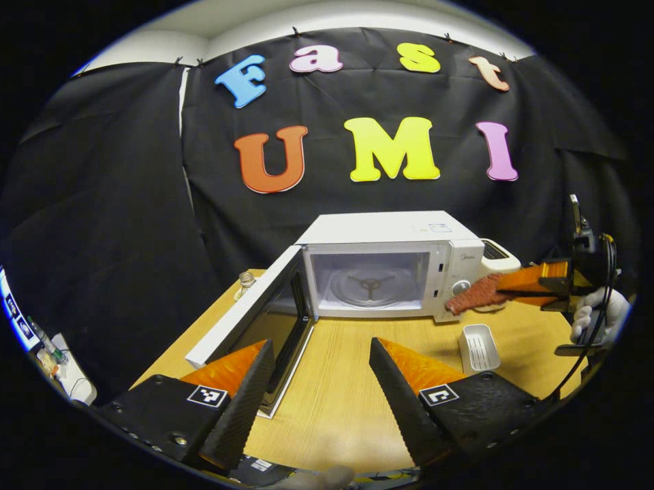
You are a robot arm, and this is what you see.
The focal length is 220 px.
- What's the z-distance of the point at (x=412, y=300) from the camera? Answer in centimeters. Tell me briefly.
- Looking through the camera, the point at (x=412, y=300) is about 51.0 cm away.
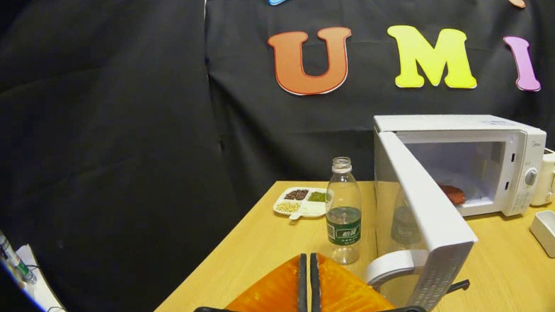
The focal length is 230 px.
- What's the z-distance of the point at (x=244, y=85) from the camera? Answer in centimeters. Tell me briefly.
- Looking through the camera, the point at (x=244, y=85) is about 81.2 cm away.
